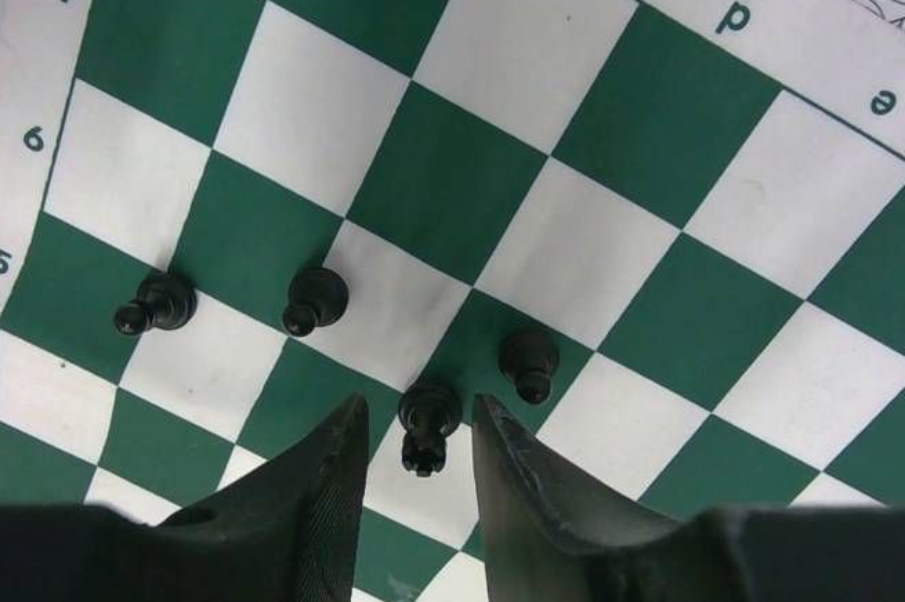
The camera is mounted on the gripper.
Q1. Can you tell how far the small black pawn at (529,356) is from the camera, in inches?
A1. The camera is 6.0 in from the small black pawn at (529,356).

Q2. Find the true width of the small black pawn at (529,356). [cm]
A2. About 1.5 cm.

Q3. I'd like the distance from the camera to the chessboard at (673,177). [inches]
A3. Maybe 5.5 in.

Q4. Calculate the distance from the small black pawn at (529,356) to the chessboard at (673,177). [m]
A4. The distance is about 0.055 m.

